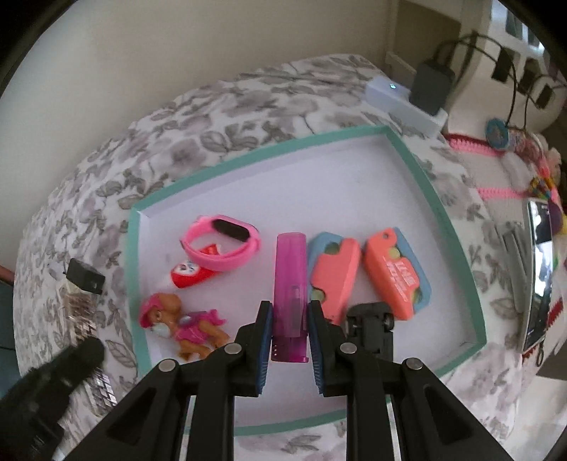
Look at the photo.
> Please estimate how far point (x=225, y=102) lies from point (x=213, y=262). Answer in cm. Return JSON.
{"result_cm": 26.5}
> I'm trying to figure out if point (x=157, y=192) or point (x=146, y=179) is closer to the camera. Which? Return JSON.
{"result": "point (x=157, y=192)"}
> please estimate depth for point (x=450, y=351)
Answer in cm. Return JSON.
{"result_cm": 13.8}
